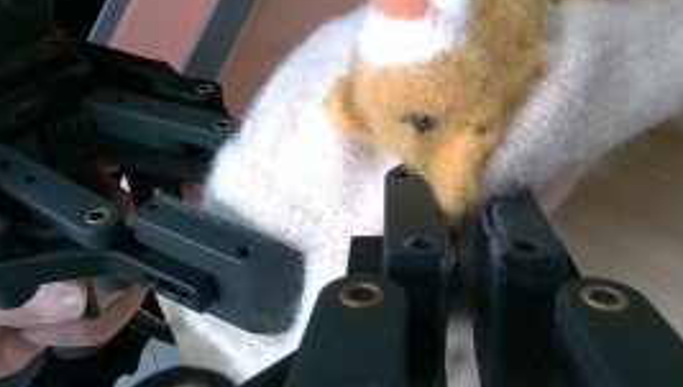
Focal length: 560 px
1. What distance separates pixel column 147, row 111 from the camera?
0.171 meters
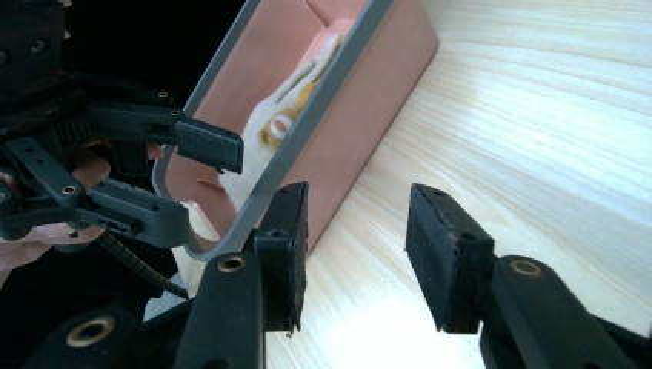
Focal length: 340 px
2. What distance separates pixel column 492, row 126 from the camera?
0.226 meters
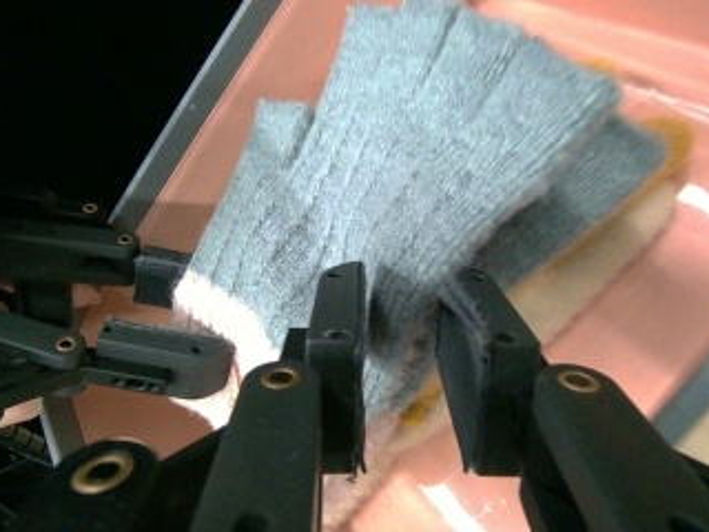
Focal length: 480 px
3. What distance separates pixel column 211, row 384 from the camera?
0.154 meters
